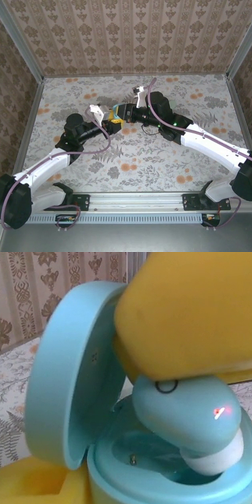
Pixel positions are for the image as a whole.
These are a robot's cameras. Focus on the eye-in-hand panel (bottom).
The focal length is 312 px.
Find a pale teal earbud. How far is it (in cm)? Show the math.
Position in the image: (190, 432)
Opposite edges: (144, 425), (239, 425)
Size in the image = 239 - 144 = 95 px
Real size: about 1.7 cm
Depth = focal length * real size / size in the image = 312 * 1.7 / 95 = 5.6 cm
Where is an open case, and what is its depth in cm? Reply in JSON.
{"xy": [151, 477], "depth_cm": 5.7}
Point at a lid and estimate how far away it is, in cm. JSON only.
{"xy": [67, 372], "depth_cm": 5.0}
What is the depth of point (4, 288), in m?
0.58
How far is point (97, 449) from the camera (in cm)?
6.4
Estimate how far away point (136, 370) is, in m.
0.06
